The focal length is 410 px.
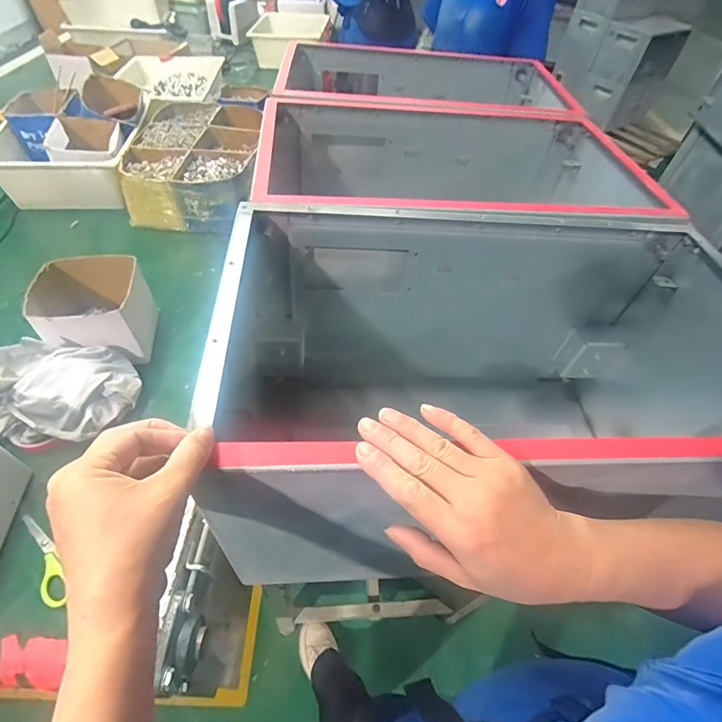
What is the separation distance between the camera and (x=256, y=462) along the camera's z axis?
10.00 inches

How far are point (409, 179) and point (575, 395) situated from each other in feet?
1.578

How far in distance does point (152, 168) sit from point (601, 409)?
101.2cm

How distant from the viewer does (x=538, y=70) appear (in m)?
0.873

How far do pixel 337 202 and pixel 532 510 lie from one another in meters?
0.369

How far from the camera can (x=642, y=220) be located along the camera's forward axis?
19.61 inches

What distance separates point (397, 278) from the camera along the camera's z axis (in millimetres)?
522

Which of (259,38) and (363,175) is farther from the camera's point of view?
(259,38)

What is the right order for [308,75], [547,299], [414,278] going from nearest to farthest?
[414,278] < [547,299] < [308,75]

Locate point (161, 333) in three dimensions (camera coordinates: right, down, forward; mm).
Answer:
(-351, -48, 728)

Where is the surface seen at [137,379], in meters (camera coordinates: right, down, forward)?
(-0.337, 0.028, 0.623)

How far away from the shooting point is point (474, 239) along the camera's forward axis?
48.5cm

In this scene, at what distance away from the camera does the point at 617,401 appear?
64.9 centimetres

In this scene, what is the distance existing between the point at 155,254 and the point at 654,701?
3.259 ft

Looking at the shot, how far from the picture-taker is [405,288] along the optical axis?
1.754ft

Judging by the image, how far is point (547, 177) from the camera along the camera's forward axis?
2.433 feet

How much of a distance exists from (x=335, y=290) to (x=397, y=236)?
0.109 m

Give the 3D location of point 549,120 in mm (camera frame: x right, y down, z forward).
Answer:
(316, -402, 691)

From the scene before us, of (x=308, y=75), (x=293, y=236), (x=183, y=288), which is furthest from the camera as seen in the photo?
(x=308, y=75)

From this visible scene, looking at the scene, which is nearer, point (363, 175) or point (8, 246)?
point (363, 175)

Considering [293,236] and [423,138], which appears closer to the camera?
[293,236]

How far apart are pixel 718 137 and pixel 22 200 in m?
2.229

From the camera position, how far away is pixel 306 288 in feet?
1.741
